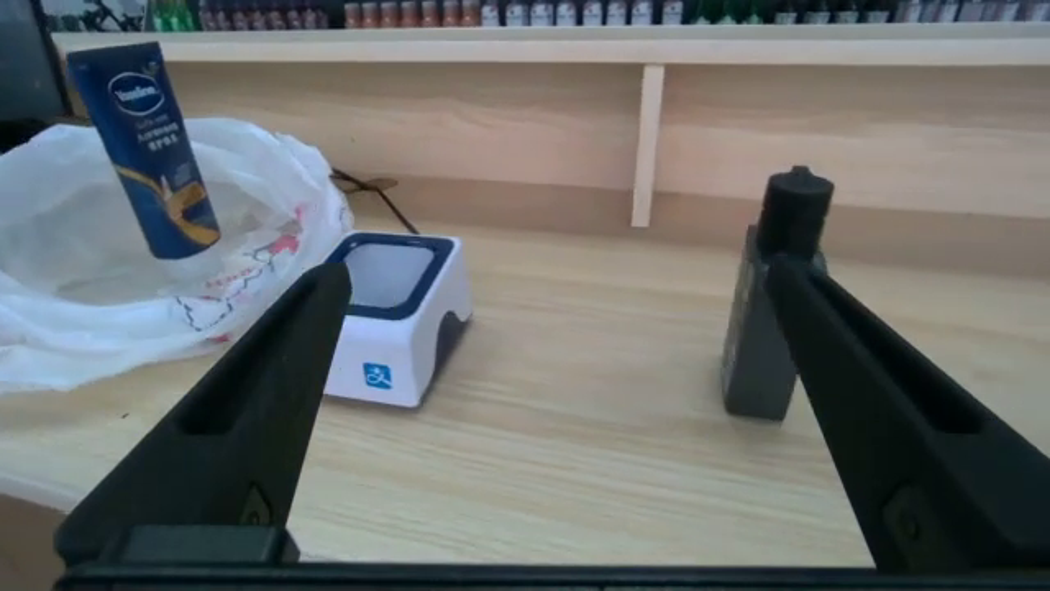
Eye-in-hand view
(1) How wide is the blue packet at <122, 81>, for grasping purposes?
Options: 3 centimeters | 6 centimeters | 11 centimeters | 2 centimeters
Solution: 6 centimeters
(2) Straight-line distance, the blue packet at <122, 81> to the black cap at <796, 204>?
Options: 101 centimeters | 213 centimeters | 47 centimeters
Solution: 47 centimeters
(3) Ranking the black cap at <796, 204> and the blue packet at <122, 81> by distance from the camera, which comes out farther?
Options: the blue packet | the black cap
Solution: the blue packet
